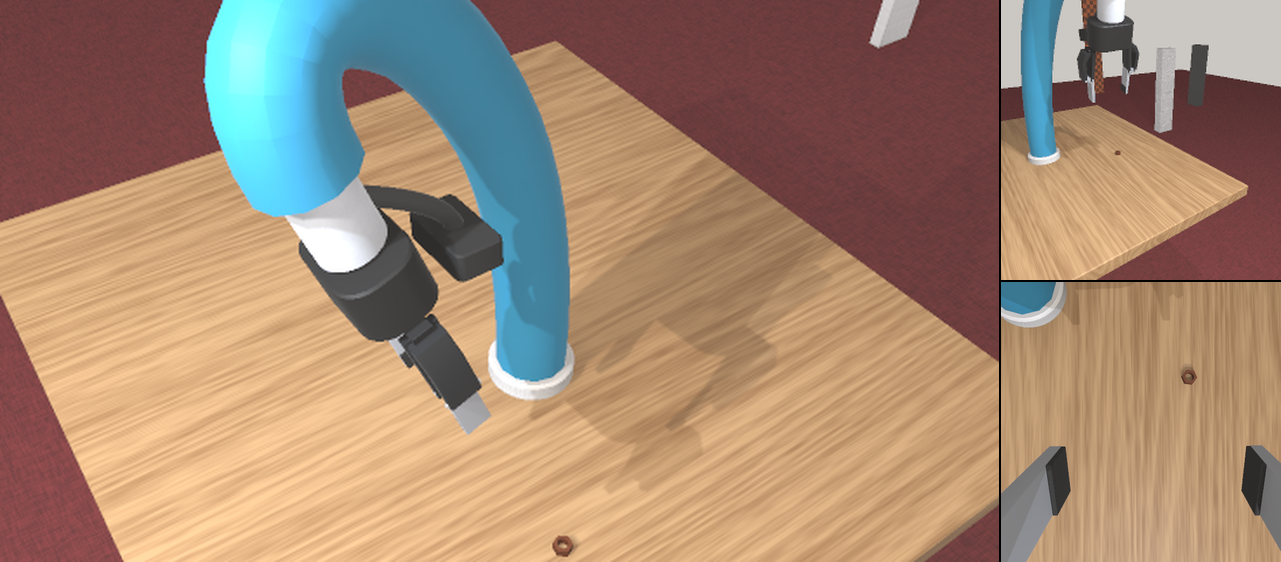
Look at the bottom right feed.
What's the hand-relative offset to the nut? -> right 4.4 centimetres, then up 1.1 centimetres, then forward 22.7 centimetres
